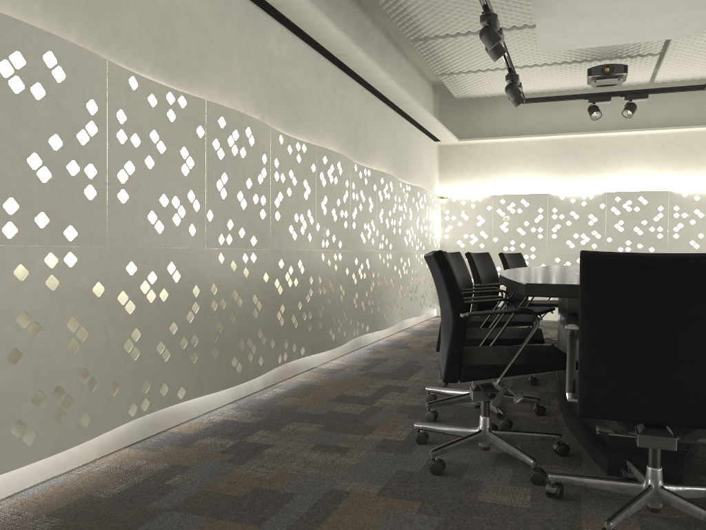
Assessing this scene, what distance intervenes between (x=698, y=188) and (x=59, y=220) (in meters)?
6.33

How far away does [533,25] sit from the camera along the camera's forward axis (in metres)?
4.73

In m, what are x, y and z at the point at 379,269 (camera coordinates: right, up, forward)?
(0.22, -0.04, 5.04)

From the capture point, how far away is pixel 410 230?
587cm

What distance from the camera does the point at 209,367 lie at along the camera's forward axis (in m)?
2.73

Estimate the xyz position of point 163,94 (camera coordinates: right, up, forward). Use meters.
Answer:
(-0.76, 0.68, 2.44)

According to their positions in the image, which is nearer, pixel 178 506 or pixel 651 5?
pixel 178 506

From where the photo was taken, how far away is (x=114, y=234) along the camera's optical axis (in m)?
2.17

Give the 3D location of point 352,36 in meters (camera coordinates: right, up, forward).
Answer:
(0.00, 1.69, 4.53)

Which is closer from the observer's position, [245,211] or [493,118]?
[245,211]

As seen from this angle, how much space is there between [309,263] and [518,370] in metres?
1.90

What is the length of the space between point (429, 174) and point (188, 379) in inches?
187

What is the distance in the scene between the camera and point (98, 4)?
2166mm

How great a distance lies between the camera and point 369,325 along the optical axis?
15.9ft

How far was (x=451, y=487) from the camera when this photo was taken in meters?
1.94

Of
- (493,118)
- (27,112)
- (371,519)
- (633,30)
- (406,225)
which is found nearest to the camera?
(371,519)

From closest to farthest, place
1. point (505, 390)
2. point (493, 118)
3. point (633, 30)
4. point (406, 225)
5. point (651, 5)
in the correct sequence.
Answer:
point (505, 390) → point (651, 5) → point (633, 30) → point (406, 225) → point (493, 118)

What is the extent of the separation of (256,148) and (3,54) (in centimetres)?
144

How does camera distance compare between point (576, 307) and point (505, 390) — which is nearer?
point (505, 390)

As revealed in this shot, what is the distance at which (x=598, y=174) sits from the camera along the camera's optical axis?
667cm

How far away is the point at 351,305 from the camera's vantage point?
4.43m

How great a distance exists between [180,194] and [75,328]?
0.70m

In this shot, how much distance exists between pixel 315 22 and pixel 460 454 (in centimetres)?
242
